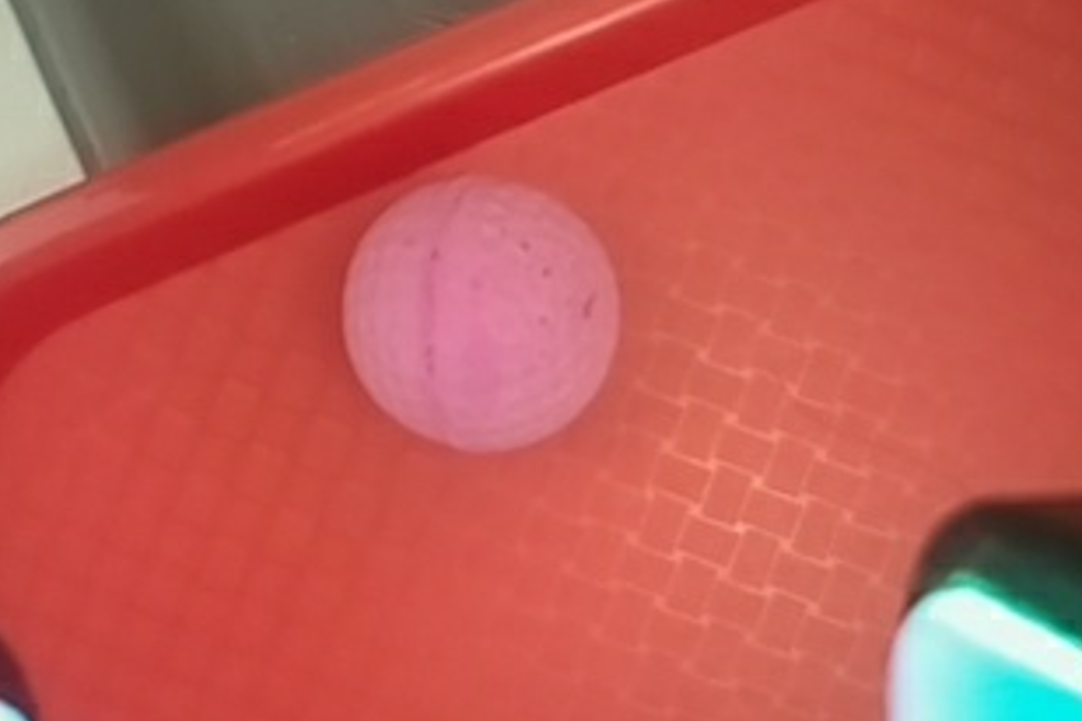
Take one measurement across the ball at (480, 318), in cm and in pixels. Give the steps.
Actual size ≈ 3.9 cm
Opposite edges: (444, 443), (519, 184)
Size in the image = sqrt((519 - 444)^2 + (443 - 184)^2) = 270 px
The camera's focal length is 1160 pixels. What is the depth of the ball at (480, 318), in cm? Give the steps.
Distance = focal length * actual size / size in the image = 1160 * 3.9 / 270 = 16.8 cm
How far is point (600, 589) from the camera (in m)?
0.19
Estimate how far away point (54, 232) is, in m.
0.18
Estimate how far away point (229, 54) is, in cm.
20.5
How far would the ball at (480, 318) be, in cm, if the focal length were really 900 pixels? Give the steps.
Distance = focal length * actual size / size in the image = 900 * 3.9 / 270 = 13.0 cm
